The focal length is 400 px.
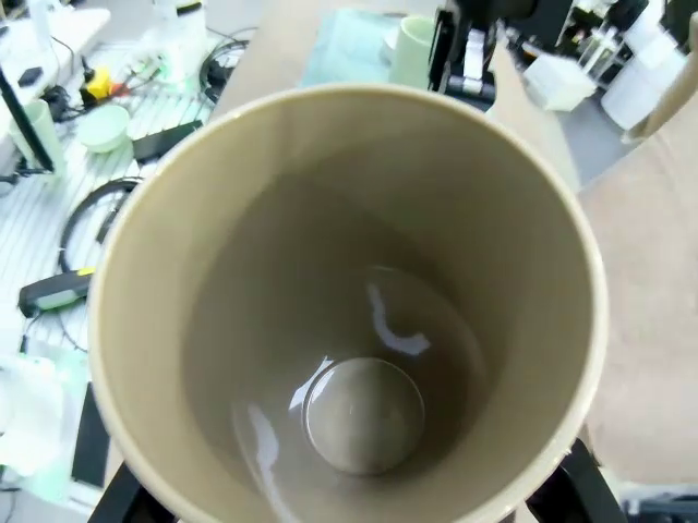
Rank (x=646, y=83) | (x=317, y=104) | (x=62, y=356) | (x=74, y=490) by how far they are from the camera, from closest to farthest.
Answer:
1. (x=317, y=104)
2. (x=74, y=490)
3. (x=62, y=356)
4. (x=646, y=83)

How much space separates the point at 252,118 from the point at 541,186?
0.076m

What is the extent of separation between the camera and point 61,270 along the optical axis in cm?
53.5

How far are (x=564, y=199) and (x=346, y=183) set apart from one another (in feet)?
0.218

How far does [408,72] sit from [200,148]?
539mm

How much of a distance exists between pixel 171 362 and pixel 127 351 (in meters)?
0.020

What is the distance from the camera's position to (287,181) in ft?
0.385

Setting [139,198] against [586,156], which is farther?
[586,156]

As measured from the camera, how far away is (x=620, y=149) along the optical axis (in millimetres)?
2263

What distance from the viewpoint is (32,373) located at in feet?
1.327

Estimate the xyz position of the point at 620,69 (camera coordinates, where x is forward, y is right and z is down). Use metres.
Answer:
(2.402, 2.166, -1.644)

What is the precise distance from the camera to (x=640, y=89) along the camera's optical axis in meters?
2.016

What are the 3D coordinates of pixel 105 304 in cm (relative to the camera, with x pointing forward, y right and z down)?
(7.6, -5.6, 0.8)

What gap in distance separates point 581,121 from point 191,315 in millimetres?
2936

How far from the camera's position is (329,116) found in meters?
0.104

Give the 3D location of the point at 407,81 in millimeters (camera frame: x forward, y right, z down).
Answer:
(558, 82, -292)

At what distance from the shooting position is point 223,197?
0.109 metres

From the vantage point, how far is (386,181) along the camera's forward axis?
0.120 metres

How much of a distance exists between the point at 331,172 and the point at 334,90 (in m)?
0.027

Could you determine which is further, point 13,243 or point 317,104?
point 13,243

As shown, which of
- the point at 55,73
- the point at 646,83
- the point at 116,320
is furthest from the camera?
the point at 646,83

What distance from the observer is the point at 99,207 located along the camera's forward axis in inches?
23.85

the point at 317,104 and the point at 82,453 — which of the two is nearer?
the point at 317,104
